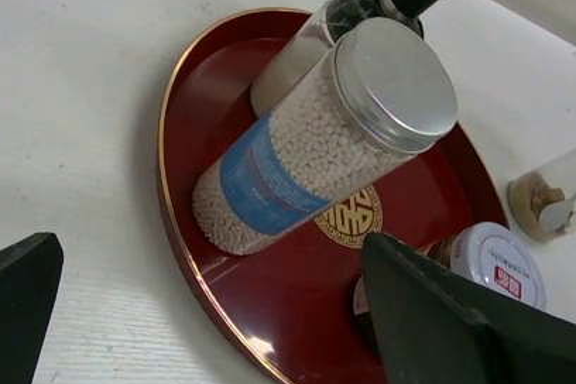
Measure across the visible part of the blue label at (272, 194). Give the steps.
True size: about 5.3 cm
Opposite edges: (235, 142), (294, 225)
Apparent size = sqrt((294 - 235)^2 + (225 - 142)^2) = 102 px
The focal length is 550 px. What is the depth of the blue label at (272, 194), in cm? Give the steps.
Distance from the camera = focal length * true size / apparent size = 550 * 5.3 / 102 = 28.6 cm
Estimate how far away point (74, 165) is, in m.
0.305
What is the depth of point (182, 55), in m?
0.343
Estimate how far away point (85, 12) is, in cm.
35.5
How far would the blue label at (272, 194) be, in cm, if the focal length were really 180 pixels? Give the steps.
Distance from the camera = focal length * true size / apparent size = 180 * 5.3 / 102 = 9.4 cm
